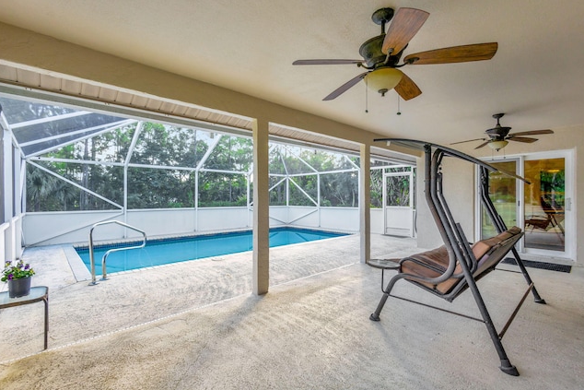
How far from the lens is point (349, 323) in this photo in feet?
9.00

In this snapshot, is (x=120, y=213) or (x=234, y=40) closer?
(x=234, y=40)

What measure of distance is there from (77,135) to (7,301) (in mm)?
6123

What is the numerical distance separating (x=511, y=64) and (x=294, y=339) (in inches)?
122

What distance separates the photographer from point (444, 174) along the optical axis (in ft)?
21.5

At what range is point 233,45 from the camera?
2.28 m

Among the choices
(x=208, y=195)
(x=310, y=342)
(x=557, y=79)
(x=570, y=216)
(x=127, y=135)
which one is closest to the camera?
(x=310, y=342)

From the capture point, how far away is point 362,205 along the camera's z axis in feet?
17.2

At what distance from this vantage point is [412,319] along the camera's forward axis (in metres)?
2.82

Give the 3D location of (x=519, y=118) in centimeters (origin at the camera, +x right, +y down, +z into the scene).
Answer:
(348, -117, 441)

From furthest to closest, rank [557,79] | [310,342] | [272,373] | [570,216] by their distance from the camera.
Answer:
[570,216] > [557,79] > [310,342] > [272,373]

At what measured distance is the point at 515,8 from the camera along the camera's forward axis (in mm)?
1821

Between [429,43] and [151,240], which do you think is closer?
[429,43]

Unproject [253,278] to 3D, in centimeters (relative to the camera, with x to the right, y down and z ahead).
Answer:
(-48, 105, 359)

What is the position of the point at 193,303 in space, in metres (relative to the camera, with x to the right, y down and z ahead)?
(-1.14, 1.26, 3.34)

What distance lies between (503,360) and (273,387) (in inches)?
63.5

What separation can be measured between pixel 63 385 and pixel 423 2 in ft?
10.9

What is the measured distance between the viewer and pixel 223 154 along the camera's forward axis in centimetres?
1023

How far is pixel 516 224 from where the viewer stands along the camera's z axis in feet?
18.9

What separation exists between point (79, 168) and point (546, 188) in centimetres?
1093

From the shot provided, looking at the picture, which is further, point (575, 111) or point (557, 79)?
point (575, 111)

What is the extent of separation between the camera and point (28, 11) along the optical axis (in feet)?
6.09

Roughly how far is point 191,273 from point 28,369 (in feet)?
8.61
